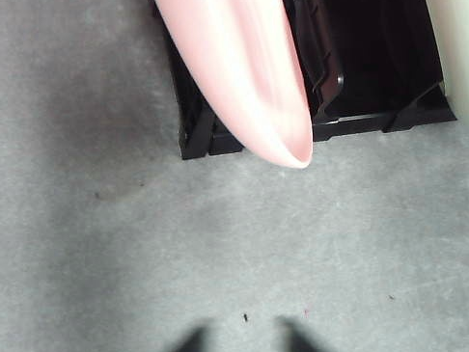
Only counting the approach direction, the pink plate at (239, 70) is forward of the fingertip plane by 6.6 cm.
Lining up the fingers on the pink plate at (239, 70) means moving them 0.4 cm to the left and 6.8 cm up.
